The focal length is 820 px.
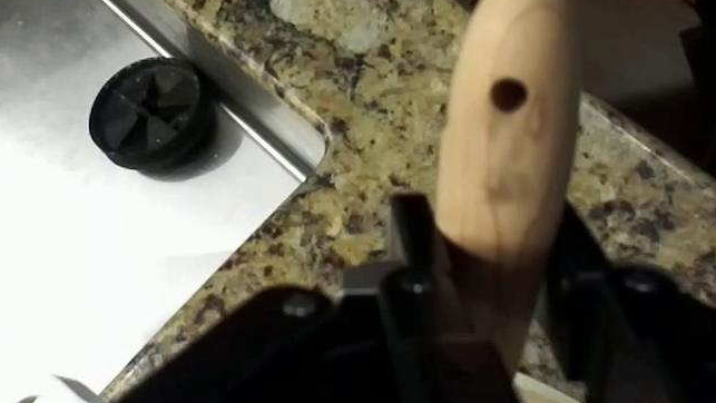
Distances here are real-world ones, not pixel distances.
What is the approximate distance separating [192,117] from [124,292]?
0.412 ft

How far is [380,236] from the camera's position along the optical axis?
35.5 cm

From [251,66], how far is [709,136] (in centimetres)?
97.0

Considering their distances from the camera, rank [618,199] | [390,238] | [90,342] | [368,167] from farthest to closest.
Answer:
1. [90,342]
2. [368,167]
3. [618,199]
4. [390,238]

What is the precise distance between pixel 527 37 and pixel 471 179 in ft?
0.087

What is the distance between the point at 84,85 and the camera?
60.0 centimetres

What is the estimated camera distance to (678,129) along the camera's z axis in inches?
47.43

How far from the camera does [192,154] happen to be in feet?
1.857

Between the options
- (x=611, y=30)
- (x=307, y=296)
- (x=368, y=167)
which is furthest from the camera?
(x=611, y=30)

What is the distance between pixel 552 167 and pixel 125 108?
1.513ft

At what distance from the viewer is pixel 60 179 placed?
581mm

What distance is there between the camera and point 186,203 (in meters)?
0.556

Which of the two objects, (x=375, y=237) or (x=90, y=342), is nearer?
(x=375, y=237)

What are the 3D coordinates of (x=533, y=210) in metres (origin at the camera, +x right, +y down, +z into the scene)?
(0.031, 0.002, 0.144)

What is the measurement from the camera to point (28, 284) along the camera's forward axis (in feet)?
1.837

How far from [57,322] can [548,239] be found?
0.468 m

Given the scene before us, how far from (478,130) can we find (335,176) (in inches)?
9.11

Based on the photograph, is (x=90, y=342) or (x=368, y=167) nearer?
(x=368, y=167)

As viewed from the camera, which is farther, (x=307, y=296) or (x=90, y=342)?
(x=90, y=342)

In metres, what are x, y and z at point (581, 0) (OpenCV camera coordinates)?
(0.353, -0.319, 1.291)

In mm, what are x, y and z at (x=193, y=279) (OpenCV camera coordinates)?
(-109, 52, 537)

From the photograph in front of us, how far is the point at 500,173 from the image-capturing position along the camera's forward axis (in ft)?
0.458

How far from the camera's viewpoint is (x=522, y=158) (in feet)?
0.452
